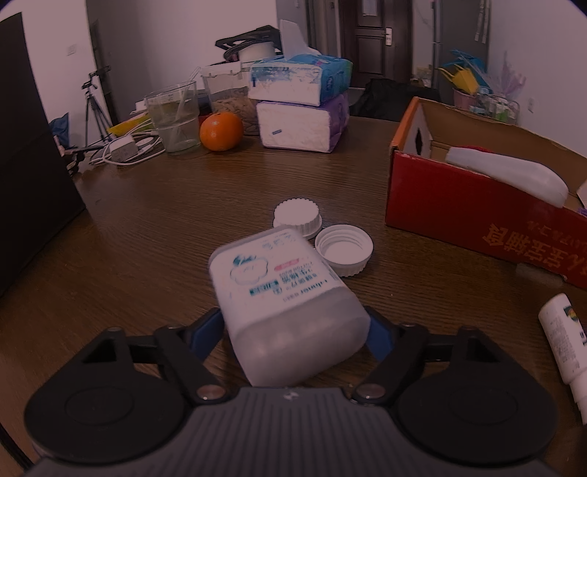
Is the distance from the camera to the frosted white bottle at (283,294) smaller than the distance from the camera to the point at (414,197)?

yes

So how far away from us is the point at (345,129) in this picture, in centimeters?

41.4

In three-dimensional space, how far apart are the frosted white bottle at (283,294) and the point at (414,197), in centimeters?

13.5

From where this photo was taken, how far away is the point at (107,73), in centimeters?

286.9

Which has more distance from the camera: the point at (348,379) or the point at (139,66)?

point at (139,66)

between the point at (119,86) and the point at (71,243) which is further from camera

point at (119,86)

